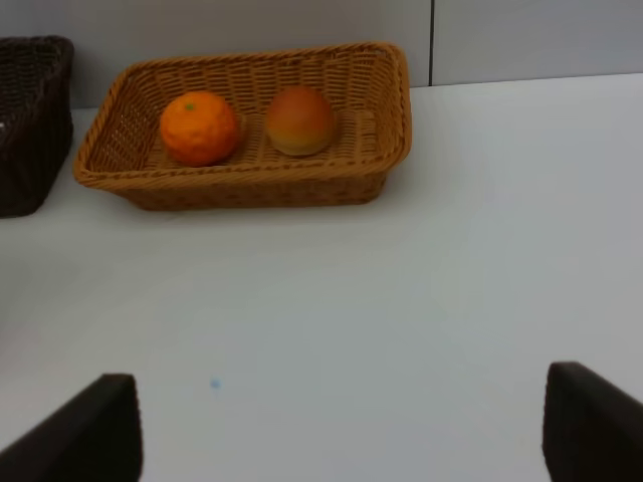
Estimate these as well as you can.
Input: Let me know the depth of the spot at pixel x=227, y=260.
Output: 0.480 m
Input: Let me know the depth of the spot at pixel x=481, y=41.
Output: 0.584 m
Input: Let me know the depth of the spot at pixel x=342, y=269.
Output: 0.461 m
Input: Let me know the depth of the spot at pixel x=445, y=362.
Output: 0.397 m
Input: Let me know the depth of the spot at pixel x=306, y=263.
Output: 0.468 m
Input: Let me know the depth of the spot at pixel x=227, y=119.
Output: 0.544 m
